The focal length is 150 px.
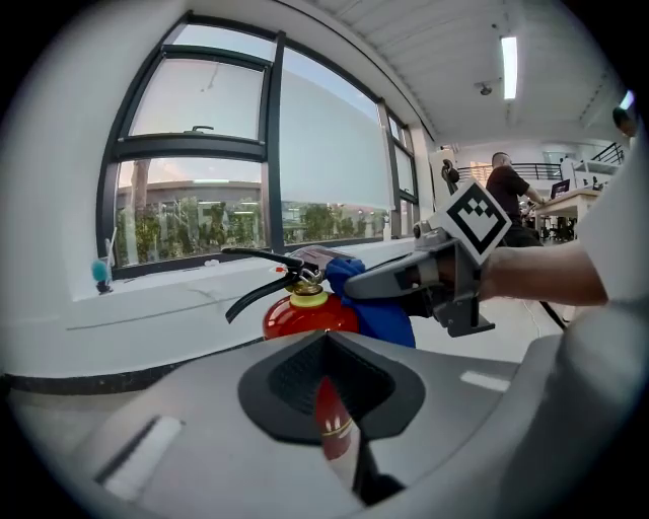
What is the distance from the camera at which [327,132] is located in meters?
1.110

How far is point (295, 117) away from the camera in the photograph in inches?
35.66

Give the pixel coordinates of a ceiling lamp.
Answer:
(507, 66)

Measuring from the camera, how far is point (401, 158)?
6.736 feet

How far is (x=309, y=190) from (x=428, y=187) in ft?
7.780

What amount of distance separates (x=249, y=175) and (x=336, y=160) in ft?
2.502

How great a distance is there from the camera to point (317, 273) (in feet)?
0.594

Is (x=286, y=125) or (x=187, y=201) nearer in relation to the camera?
(x=187, y=201)

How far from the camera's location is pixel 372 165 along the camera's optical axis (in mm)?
1562

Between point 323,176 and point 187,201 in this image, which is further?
point 323,176

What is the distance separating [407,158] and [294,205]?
8.047ft

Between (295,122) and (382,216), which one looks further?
(382,216)

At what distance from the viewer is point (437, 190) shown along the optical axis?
2.122 meters

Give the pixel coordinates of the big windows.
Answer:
(325, 153)

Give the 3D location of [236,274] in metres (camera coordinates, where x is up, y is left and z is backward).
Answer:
(-0.064, 0.311, -0.509)

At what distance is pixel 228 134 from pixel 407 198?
2.415m

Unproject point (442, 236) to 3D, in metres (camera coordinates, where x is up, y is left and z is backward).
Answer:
(0.020, -0.120, -0.130)

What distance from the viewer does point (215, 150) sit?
626mm

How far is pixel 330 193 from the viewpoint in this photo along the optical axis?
1.204 m
